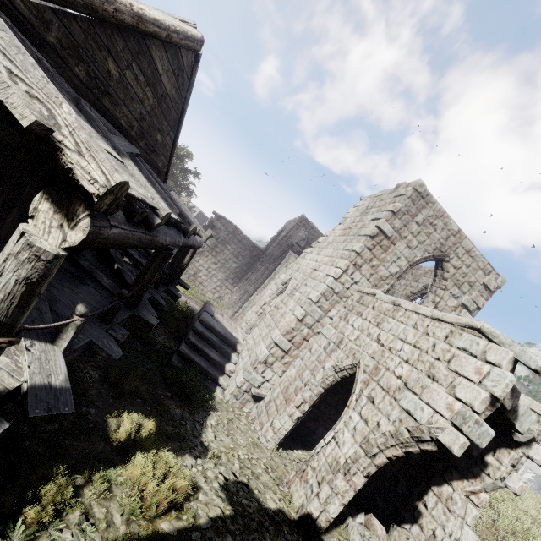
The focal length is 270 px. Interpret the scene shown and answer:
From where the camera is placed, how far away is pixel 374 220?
431 inches

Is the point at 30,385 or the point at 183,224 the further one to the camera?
the point at 183,224

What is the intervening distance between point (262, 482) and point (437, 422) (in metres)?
4.04

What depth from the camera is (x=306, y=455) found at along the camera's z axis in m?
9.55

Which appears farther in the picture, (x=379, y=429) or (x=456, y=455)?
(x=379, y=429)

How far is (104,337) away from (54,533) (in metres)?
2.85

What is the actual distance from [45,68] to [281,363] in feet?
31.7

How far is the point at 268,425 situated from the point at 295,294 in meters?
5.21

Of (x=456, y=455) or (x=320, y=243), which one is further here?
(x=320, y=243)

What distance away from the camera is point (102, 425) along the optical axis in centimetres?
482

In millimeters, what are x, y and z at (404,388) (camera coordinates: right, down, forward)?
(2933, 2582, 5922)

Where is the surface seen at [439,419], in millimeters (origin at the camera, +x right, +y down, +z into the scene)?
(3064, 2697, 4891)

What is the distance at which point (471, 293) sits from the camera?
1129 centimetres

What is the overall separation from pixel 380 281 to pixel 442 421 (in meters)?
6.22

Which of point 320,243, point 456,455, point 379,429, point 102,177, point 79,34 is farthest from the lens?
point 320,243

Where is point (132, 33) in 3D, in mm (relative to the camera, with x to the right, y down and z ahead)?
(-2453, -4208, 4801)

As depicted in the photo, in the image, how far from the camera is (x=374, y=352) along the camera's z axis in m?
7.41

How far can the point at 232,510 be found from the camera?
15.7 feet

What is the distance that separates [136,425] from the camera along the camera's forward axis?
525 centimetres

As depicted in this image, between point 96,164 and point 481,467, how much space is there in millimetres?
9792

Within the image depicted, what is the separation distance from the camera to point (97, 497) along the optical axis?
3605 mm

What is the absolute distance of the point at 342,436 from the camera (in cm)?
627

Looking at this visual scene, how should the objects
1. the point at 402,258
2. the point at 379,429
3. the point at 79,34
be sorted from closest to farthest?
the point at 79,34
the point at 379,429
the point at 402,258
